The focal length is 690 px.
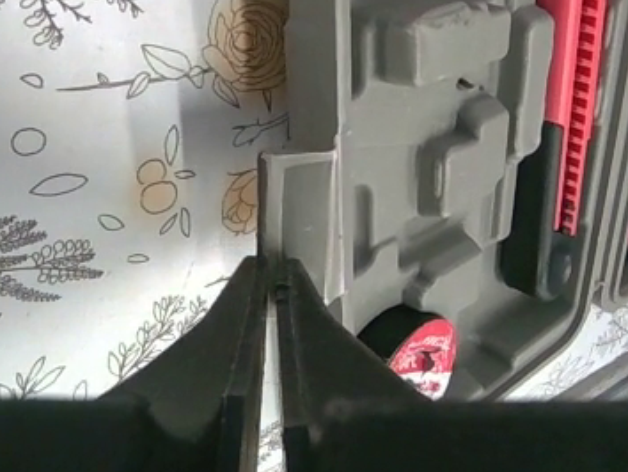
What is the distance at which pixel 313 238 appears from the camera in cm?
15.0

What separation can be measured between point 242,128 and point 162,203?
0.025 meters

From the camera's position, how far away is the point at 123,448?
0.033 meters

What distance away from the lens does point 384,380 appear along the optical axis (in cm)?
8.5

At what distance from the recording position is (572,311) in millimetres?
255

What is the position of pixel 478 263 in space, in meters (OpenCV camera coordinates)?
(0.049, 0.008, 0.212)

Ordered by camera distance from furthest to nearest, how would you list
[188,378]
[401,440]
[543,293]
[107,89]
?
[543,293]
[107,89]
[188,378]
[401,440]

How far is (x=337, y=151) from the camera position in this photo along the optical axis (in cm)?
14.6

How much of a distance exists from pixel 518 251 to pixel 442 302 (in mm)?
43

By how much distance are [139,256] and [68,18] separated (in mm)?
55

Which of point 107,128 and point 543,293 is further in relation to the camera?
point 543,293

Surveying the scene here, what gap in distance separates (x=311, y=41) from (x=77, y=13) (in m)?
0.046

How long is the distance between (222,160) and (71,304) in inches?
1.79

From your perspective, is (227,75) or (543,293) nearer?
(227,75)

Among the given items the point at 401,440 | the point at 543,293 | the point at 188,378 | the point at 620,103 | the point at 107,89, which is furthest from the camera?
the point at 543,293

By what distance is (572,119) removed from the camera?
0.693 feet

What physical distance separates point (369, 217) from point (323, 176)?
3.7cm

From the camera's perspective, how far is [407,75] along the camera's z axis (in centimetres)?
15.3

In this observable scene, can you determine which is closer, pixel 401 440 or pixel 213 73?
pixel 401 440

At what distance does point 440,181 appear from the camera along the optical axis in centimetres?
18.0

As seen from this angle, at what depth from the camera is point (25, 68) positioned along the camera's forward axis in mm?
121

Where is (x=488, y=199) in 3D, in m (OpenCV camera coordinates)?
(0.054, -0.011, 0.214)

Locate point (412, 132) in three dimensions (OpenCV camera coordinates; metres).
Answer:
(0.025, -0.027, 0.177)
